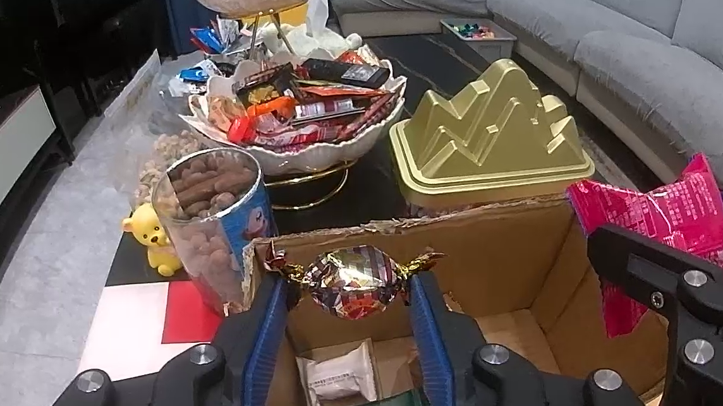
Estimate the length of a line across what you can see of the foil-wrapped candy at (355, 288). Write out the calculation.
True span ~ 2.2 cm
Opposite edges: (353, 247), (358, 318)
Span in pixels = sqrt((358 - 353)**2 + (318 - 247)**2) = 71 px
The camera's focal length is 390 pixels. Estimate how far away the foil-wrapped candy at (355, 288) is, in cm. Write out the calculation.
Depth = focal length * true span / span in pixels = 390 * 2.2 / 71 = 12.1 cm
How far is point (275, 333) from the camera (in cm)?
9.5
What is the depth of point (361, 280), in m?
0.111
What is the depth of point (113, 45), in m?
1.541
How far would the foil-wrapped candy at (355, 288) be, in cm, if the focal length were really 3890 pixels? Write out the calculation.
Depth = focal length * true span / span in pixels = 3890 * 2.2 / 71 = 120.5 cm
